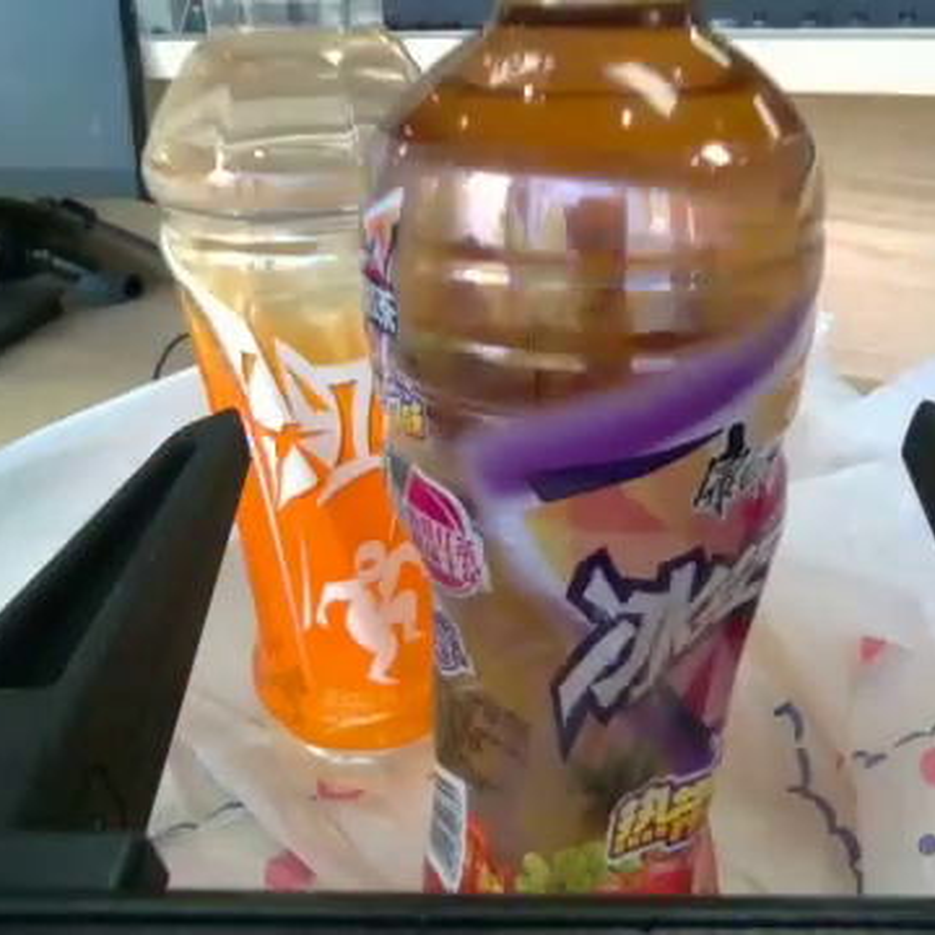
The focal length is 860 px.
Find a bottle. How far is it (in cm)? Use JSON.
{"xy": [596, 235], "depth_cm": 9.2}
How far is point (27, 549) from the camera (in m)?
0.23
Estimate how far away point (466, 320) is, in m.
0.10
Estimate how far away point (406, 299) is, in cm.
10.2
